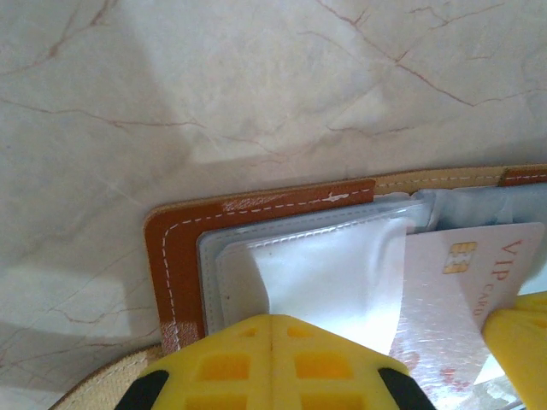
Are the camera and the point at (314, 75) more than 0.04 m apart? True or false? true
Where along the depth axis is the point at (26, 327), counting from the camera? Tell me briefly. 0.074 m or so.
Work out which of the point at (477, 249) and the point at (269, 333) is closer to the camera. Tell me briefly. The point at (269, 333).
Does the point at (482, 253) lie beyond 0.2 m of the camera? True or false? false
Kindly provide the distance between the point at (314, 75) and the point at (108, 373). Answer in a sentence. I get 0.089 m.
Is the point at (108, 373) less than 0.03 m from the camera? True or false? false
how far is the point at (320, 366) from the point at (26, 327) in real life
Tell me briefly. Straight line: 0.066 m.
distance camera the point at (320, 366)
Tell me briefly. 0.071 m, roughly.
